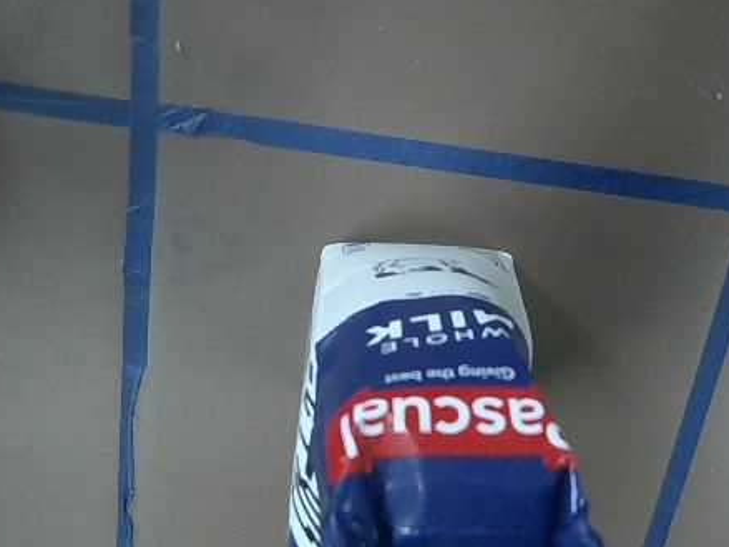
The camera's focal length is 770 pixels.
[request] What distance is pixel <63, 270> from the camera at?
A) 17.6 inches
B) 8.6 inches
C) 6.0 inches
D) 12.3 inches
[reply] D)
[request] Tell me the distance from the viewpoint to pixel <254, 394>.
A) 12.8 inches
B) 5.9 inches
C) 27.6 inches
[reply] A)
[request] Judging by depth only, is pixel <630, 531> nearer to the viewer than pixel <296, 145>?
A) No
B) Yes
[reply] A)
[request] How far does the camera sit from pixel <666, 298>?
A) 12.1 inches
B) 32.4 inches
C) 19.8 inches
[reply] A)
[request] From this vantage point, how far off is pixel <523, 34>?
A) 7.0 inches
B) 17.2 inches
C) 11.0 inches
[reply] C)
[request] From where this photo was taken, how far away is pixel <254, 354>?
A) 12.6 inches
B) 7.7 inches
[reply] A)
